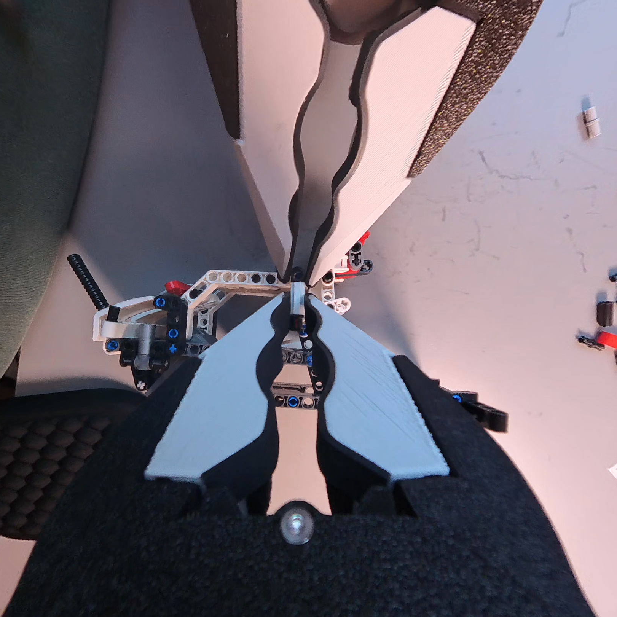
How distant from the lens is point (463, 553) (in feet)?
0.153

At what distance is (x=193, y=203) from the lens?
206mm

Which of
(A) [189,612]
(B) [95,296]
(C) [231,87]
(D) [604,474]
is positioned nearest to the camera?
(A) [189,612]

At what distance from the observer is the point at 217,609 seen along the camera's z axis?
1.55 inches

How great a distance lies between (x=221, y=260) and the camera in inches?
8.37

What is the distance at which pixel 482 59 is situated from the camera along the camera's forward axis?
0.306 feet

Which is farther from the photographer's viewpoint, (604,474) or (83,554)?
(604,474)

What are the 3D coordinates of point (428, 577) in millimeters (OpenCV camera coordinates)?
(18, 40, 44)

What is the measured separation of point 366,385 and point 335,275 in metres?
0.100

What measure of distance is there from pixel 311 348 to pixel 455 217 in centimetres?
12.9

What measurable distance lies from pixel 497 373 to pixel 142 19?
319 mm

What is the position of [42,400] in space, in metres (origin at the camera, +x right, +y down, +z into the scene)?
(-0.206, 0.071, 0.226)

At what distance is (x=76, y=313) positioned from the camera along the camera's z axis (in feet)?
0.726

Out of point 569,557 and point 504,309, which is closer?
point 504,309

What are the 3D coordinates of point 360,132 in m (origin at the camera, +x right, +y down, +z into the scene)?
(0.017, -0.060, 0.110)

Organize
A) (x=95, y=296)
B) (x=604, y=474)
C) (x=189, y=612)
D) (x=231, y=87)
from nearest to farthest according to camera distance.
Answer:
1. (x=189, y=612)
2. (x=231, y=87)
3. (x=95, y=296)
4. (x=604, y=474)

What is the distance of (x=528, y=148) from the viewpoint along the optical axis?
0.196 metres

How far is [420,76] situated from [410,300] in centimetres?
14.0

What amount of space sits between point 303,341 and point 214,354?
2.74 inches

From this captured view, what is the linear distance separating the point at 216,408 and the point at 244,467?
0.017m

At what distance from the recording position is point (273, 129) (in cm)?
10.6

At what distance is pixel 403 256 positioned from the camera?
0.210 metres
